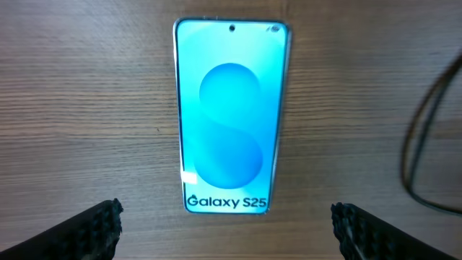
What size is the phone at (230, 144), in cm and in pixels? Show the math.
Real span ~ 14.2 cm
Edge pixels: (229, 212), (232, 19)
Span in the image = sqrt((232 - 229)**2 + (212 - 19)**2) = 193 px
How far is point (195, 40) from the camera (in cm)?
14.1
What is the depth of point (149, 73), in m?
0.156
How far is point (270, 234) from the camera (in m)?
0.210
